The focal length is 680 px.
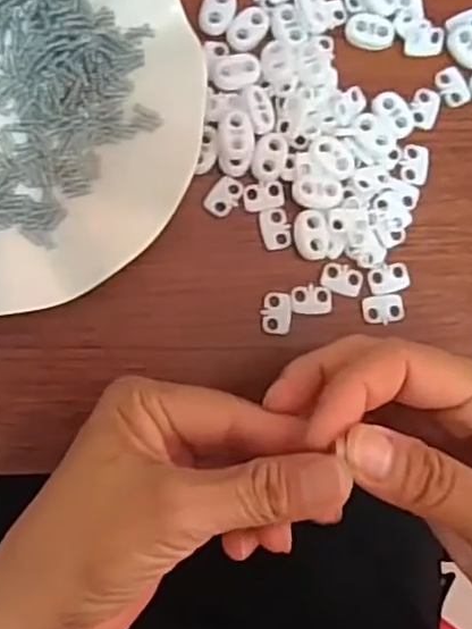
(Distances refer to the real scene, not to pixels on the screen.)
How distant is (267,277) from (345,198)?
5.2cm

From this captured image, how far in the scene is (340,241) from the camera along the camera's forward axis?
321 mm

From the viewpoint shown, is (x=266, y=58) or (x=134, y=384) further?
(x=266, y=58)

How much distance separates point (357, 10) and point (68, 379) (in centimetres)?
21.9

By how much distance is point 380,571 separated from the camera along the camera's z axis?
438mm

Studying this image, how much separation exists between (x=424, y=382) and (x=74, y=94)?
18.7cm

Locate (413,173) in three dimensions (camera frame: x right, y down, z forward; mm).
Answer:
(81, -66, 336)

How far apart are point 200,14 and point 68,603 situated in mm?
257

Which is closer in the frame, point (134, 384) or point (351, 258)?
point (134, 384)

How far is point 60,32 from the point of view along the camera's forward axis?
29.6 cm

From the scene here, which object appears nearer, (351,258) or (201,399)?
(201,399)

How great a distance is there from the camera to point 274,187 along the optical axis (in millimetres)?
319

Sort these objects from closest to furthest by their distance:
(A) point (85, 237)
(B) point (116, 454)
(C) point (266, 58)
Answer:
(B) point (116, 454) → (A) point (85, 237) → (C) point (266, 58)

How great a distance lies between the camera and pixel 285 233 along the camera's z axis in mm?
320

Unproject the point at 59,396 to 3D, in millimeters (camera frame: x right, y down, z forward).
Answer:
(-77, 36, 291)

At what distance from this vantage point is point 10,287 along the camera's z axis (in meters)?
0.274

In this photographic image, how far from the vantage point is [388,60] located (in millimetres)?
342

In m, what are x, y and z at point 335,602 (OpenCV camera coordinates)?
(0.057, 0.171, 0.417)

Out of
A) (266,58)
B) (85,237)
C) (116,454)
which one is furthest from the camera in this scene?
(266,58)

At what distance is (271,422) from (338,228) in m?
0.116

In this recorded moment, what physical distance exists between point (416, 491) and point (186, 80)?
0.619 ft

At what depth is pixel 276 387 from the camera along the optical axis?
9.61 inches

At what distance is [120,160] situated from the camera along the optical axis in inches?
11.74
